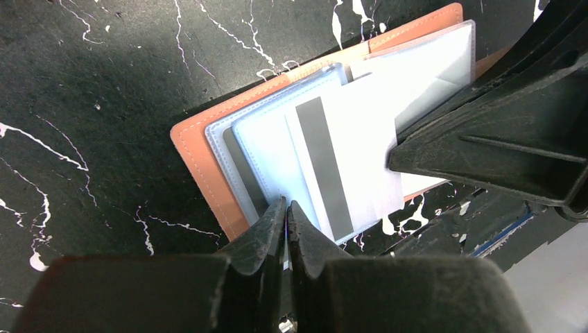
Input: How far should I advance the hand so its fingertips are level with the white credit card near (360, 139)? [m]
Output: ~0.028 m.
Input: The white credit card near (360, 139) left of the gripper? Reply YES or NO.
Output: NO.
